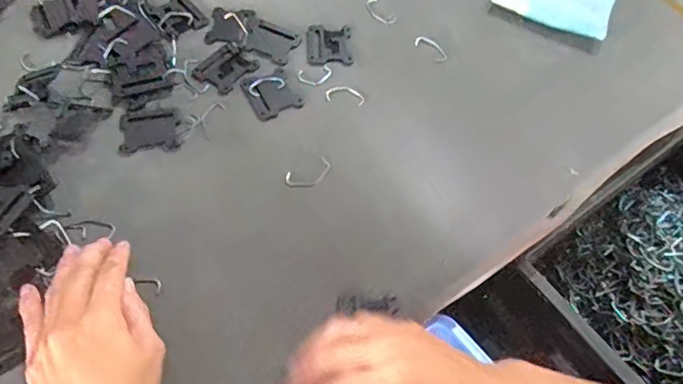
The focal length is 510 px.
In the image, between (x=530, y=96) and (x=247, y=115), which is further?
(x=530, y=96)

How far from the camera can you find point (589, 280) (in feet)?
1.788

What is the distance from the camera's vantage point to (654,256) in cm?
51.1

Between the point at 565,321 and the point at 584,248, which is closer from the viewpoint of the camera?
the point at 565,321

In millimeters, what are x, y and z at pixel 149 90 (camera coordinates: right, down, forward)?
(-175, -93, 465)

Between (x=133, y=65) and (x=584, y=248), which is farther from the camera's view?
(x=584, y=248)

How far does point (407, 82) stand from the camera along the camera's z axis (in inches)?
19.39

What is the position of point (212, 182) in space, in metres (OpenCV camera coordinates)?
(-0.105, -0.008, 0.416)

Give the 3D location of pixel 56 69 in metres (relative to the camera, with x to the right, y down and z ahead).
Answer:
(-0.263, -0.113, 0.471)

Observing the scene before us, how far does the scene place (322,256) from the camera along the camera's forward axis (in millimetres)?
371

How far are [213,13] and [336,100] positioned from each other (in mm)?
166

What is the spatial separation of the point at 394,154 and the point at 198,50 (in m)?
0.216

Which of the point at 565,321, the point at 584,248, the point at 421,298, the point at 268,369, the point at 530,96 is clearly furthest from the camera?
the point at 584,248

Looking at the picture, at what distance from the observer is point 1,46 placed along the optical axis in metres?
0.488

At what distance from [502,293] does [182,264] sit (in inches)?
11.63

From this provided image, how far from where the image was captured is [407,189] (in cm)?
44.3

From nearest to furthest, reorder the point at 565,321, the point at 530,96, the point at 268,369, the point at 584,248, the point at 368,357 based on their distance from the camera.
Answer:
the point at 368,357, the point at 268,369, the point at 565,321, the point at 530,96, the point at 584,248

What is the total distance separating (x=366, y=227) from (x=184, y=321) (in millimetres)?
150

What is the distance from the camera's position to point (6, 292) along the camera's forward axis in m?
0.355

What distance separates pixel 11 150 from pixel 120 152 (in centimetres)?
8.2

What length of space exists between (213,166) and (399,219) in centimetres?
16.0

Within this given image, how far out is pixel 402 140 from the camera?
0.469 metres

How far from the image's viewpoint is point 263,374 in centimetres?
34.2
